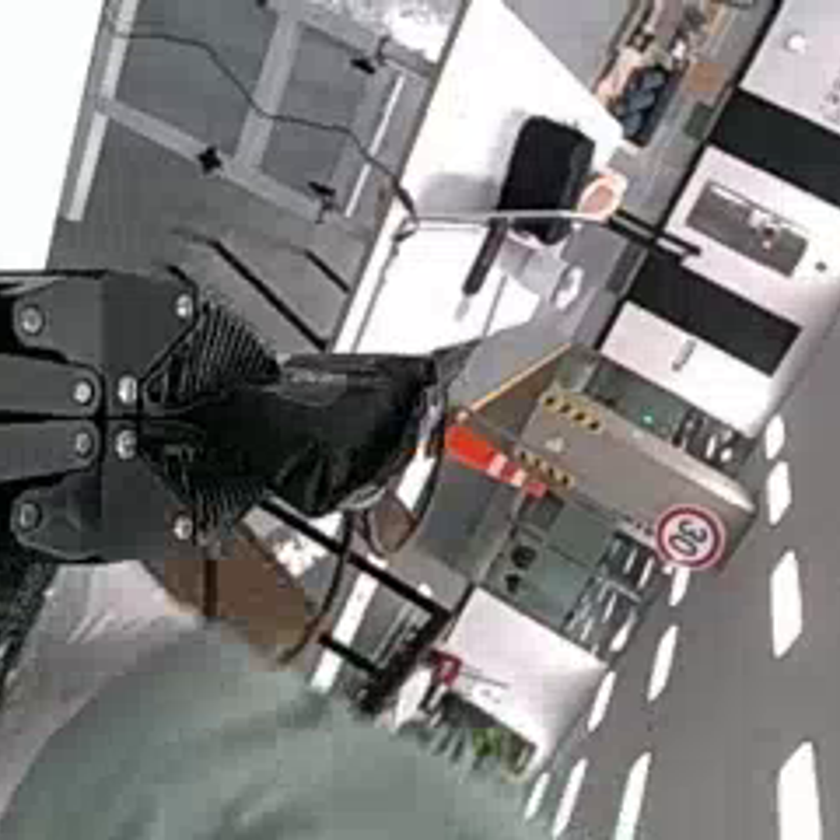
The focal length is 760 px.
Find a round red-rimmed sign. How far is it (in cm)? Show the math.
Location: (691, 533)
Endpoints: (660, 528), (721, 543)
Apparent size = sqrt((721 - 660)**2 + (543 - 528)**2) = 63 px
Real size ~ 39.9 cm
Depth = focal length * real size / apparent size = 760 * 39.9 / 63 = 481.3 cm
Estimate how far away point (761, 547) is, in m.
6.624
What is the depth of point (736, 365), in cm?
945.7
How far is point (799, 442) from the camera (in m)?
7.449
